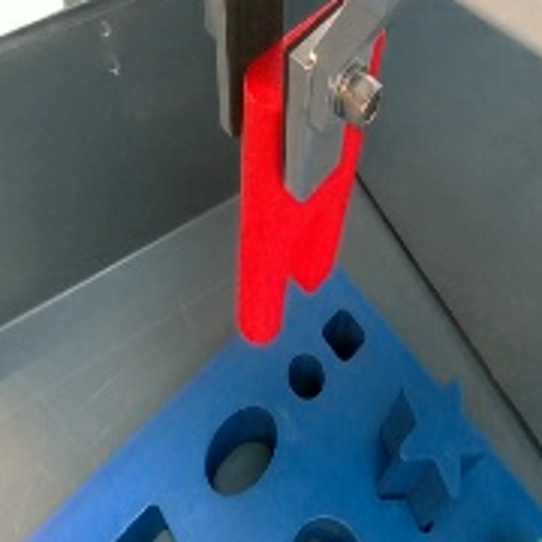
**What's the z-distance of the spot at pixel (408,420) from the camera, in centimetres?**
23.9

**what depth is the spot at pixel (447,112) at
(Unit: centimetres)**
36.6

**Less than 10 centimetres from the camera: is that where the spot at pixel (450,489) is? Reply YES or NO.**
NO

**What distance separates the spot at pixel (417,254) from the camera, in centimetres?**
38.2

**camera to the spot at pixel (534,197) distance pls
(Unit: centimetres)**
32.7

